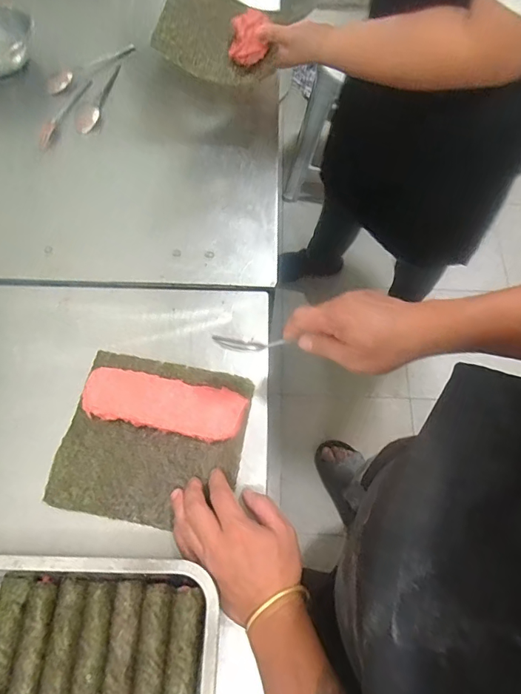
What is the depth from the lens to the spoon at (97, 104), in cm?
73.2
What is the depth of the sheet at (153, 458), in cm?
51.2
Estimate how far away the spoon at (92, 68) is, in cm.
76.1
